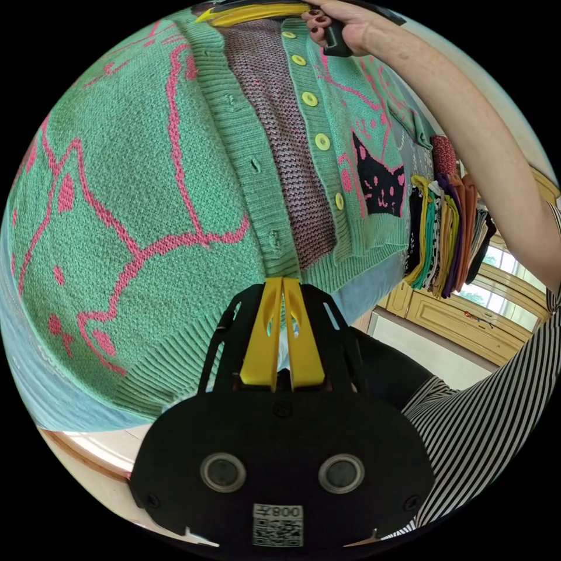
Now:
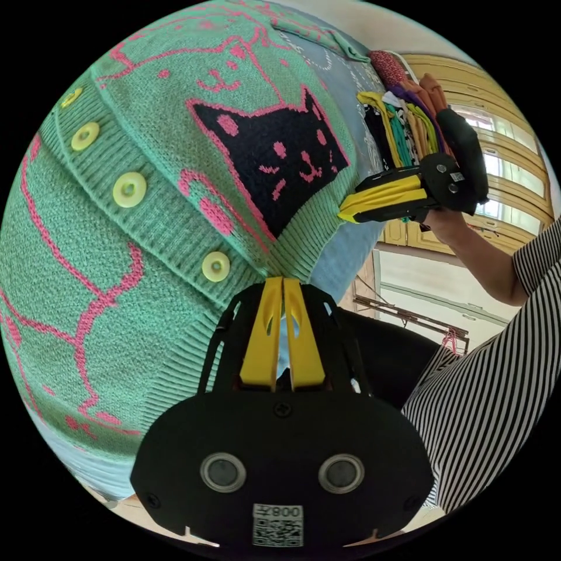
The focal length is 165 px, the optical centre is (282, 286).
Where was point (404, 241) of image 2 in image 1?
[404, 314]
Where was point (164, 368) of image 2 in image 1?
[205, 319]
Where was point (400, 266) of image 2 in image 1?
[393, 335]
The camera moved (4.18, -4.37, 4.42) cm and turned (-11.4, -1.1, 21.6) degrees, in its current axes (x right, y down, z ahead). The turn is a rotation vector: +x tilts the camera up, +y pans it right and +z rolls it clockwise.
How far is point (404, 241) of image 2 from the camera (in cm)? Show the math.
Match in image 1: (404, 314)
Lens distortion: too large to triangulate
Depth by eye: about 149.3 cm
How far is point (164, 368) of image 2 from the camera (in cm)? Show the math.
Match in image 1: (205, 319)
Lens distortion: too large to triangulate
Depth by eye: about 11.0 cm
